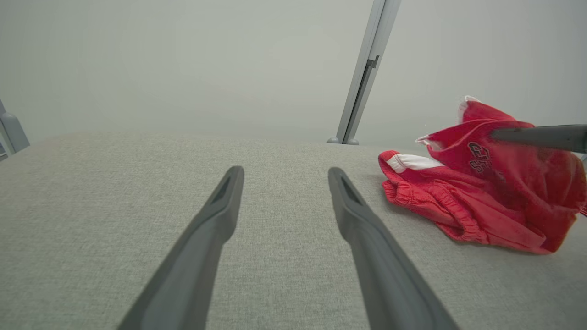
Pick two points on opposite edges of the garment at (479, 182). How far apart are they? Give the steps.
Real size ≈ 14.7 cm
Edges: (449, 236), (516, 120)
Size in the image = √((516 − 449)² + (236 − 120)²) = 134 px
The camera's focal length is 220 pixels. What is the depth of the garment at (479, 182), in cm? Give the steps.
Depth = focal length × real size / size in the image = 220 × 14.7 / 134 = 24.1 cm
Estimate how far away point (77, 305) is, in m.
0.145
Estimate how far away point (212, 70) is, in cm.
59.1
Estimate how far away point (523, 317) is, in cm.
17.8
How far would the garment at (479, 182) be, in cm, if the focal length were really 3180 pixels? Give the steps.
Depth = focal length × real size / size in the image = 3180 × 14.7 / 134 = 348.9 cm
